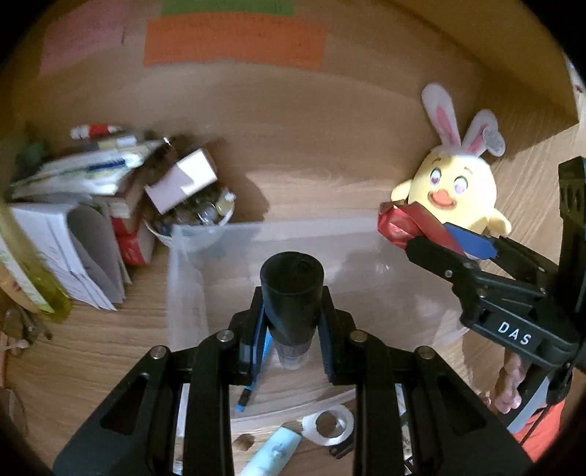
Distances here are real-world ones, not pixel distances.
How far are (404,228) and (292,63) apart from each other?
0.218 m

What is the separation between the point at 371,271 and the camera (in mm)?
287

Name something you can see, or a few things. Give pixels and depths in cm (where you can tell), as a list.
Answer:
- clear bin [190, 271]
- small bottle [292, 293]: 8.2 cm

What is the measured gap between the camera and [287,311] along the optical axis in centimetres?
8.7

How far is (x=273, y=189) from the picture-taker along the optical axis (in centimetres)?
32.1

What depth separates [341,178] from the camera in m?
0.340

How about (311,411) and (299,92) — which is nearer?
(311,411)

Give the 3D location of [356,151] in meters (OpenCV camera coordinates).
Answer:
(0.096, -0.127, 0.311)

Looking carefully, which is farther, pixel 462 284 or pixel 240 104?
pixel 240 104

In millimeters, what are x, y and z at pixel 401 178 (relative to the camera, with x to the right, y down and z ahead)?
(199, -107, 367)

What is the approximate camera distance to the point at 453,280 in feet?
0.348

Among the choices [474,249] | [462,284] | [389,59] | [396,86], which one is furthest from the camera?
[396,86]

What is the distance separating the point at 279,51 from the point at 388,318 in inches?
13.17

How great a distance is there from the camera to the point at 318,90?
9.27 inches

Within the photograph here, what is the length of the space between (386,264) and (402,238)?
165 mm

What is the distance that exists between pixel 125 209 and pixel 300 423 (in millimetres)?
247

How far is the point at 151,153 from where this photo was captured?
0.557 feet

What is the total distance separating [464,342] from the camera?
21.4cm
